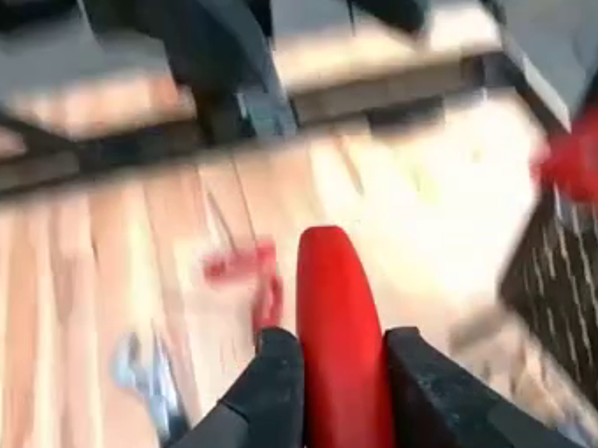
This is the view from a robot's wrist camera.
Input: From where the camera stands, is the surface at (326, 262) or the surface at (379, 417) closer?
Output: surface at (379, 417)
Input: From where the camera stands, is the surface at (474, 173) or the surface at (13, 350) closer?
Output: surface at (13, 350)
Input: From where the camera stands, is the surface at (468, 260) or the surface at (526, 95) closer?
Output: surface at (468, 260)
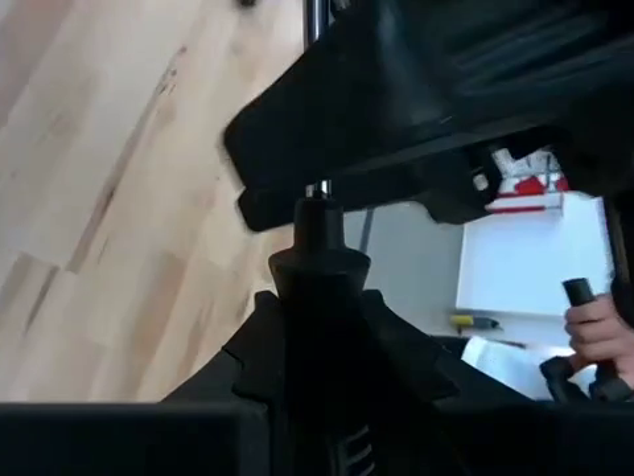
Input: From where the camera stands, is the surface at (485, 21) or the surface at (523, 277) closer?
Output: surface at (485, 21)
Input: From where the camera stands, is the surface at (156, 331) or the surface at (555, 78) closer?
Output: surface at (555, 78)
Input: From where the camera stands, is the surface at (447, 239) or the surface at (276, 378) closer?
Output: surface at (276, 378)
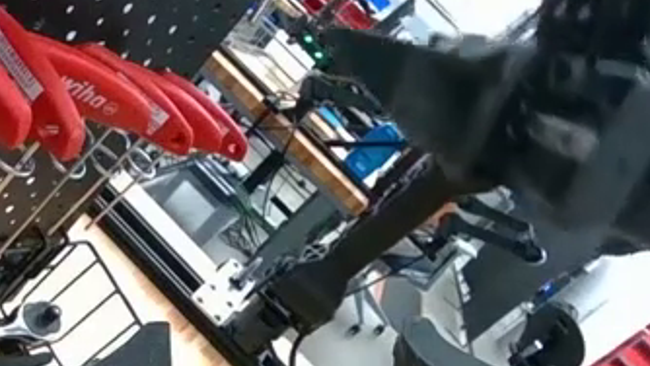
Input: From where the camera stands, is the surface at (553, 183) or the surface at (111, 20) closer?
Output: surface at (553, 183)
Input: From where the camera stands, is the surface at (571, 0) or the surface at (454, 222) closer?
Output: surface at (571, 0)
Input: From where the camera stands, is the surface at (497, 117) or the surface at (376, 236) closer?
Output: surface at (497, 117)
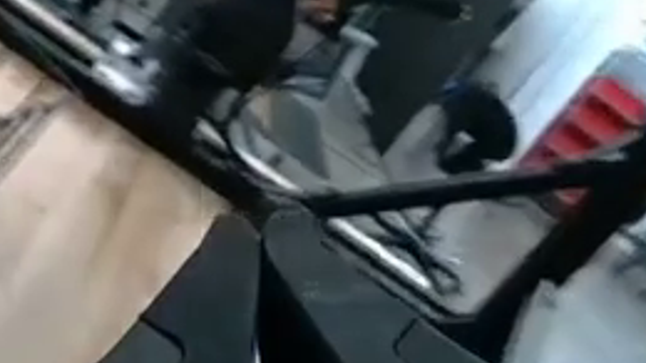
Input: From where the camera stands, is the surface at (142, 267) or the surface at (500, 195) closer?
Output: surface at (142, 267)
Input: From where the camera stands, is the surface at (490, 68) or the surface at (242, 289) closer?
Output: surface at (242, 289)
Input: From where the camera stands, is the surface at (505, 63) or the surface at (8, 190) closer?
Output: surface at (8, 190)
